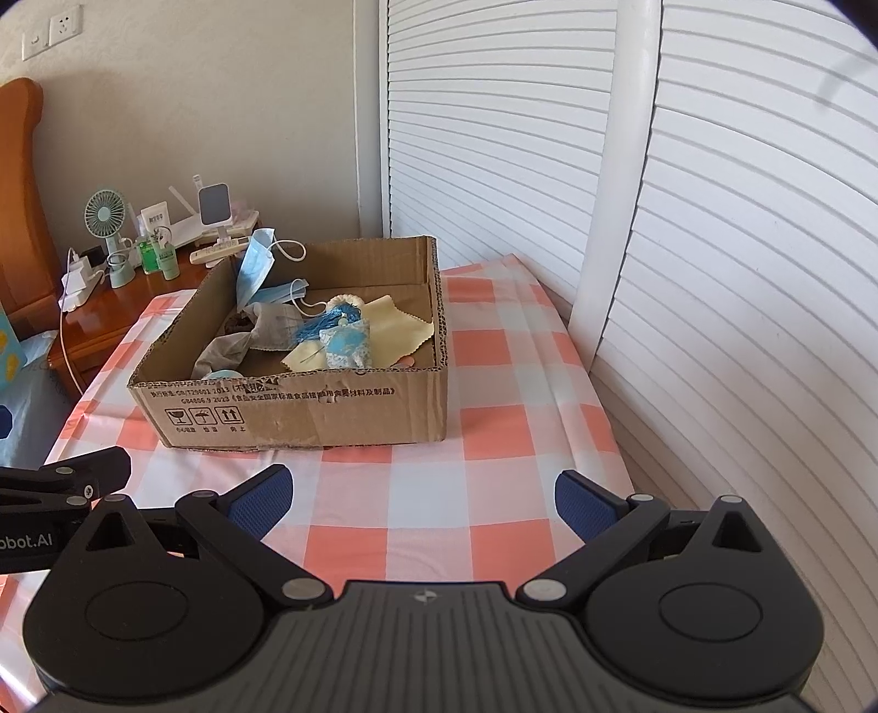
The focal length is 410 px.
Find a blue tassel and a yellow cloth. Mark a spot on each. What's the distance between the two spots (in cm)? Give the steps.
Blue tassel: at (309, 330), depth ≈ 37.4 cm
Yellow cloth: at (398, 333), depth ≈ 38.9 cm
Gap in the image plane ≈ 8.3 cm
Depth gap = 38.9 − 37.4 = 1.5 cm
Distance = √(gap in the image plane² + depth gap²) = √(8.3² + 1.5²) = 8.4 cm
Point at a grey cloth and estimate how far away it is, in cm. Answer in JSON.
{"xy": [279, 323], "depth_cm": 37.6}
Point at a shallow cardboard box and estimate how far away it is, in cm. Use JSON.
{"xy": [275, 407], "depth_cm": 27.5}
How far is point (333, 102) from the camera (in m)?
0.816
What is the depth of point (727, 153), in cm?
20.7
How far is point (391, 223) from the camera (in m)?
1.007
